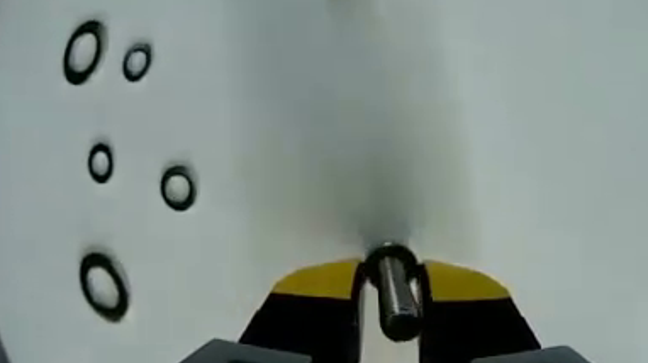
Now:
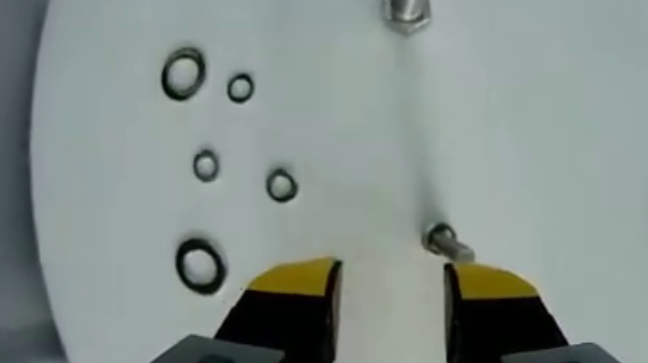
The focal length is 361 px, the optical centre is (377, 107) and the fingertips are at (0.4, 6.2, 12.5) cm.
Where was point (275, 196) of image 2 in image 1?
[171, 202]
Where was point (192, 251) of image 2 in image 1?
[93, 269]
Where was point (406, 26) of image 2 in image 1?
out of view
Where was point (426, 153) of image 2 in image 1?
[365, 128]
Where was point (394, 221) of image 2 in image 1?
[325, 223]
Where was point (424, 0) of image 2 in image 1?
out of view
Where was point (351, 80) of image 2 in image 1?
[269, 38]
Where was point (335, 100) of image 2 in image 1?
[245, 67]
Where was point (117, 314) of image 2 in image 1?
[42, 335]
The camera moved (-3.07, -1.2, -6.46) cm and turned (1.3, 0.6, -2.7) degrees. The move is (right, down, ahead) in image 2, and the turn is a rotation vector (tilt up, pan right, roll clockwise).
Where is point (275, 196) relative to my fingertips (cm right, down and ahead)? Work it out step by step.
In image 1: (171, 202)
Lens distortion: too large to triangulate
Estimated depth ≈ 19.1 cm
Right of the camera ≈ -5.7 cm
Down from the camera ≈ 4.9 cm
From the fingertips = (right, down, depth) − fingertips = (-5.7, 4.9, 19.1) − (0.4, 6.2, 12.5) = (-6.1, -1.3, 6.6) cm
Would closing now pinch that exact spot? no
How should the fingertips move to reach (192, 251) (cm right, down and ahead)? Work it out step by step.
In image 1: (93, 269)
Lens distortion: too large to triangulate
Estimated depth ≈ 18.1 cm
Right of the camera ≈ -10.9 cm
Down from the camera ≈ 8.5 cm
From the fingertips = (right, down, depth) − fingertips = (-10.9, 8.5, 18.1) − (0.4, 6.2, 12.5) = (-11.3, 2.3, 5.6) cm
Would closing now pinch that exact spot? no
